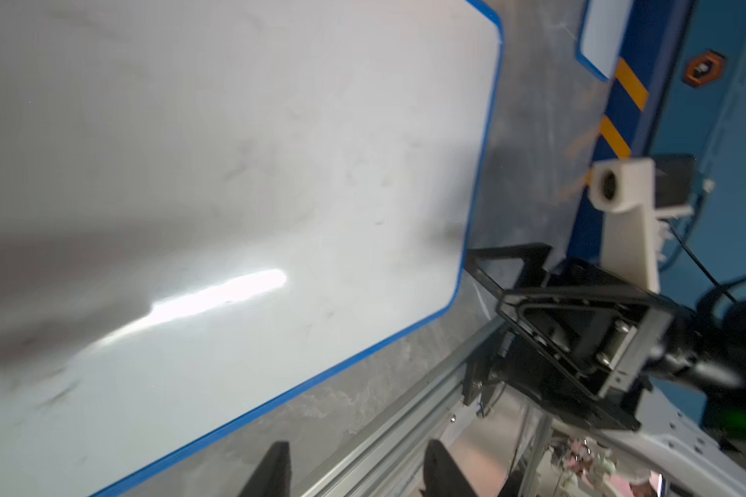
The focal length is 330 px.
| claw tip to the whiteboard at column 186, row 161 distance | 105 millimeters |
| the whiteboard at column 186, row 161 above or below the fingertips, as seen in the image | above |
